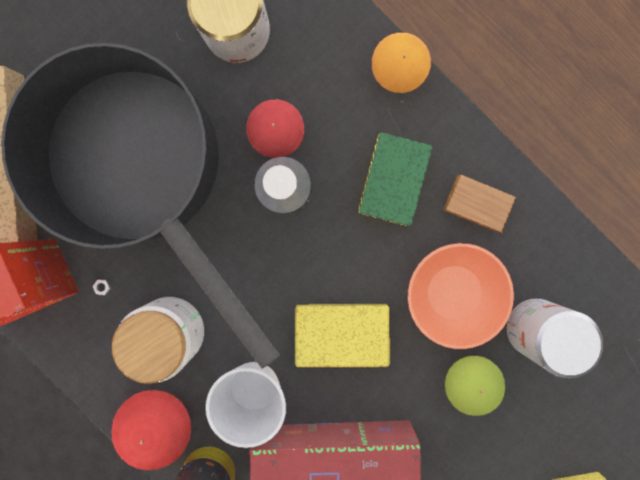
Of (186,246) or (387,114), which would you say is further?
(387,114)

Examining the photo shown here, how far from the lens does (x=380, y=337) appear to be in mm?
817

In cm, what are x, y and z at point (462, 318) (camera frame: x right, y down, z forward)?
(16.1, 8.9, 83.9)

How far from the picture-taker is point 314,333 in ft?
2.681

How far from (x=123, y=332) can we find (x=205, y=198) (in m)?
0.178

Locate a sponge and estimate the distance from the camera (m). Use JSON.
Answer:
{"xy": [395, 179], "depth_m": 0.811}

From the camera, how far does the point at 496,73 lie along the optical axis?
175.9 cm

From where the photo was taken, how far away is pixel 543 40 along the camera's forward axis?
175.7cm

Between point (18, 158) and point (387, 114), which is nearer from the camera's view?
point (18, 158)

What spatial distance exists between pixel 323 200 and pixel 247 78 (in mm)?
162

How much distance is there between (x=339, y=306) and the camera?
818 mm

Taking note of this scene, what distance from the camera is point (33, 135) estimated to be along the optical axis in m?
0.788

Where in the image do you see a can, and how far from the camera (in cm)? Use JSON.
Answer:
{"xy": [555, 337], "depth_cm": 72.2}

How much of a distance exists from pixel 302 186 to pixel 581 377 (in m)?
0.403

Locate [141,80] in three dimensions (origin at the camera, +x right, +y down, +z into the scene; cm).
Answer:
(-20.0, -17.9, 83.2)

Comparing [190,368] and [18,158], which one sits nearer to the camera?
[18,158]

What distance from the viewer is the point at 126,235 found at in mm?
837

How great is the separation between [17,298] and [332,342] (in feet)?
1.073

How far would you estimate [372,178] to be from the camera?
81.1cm
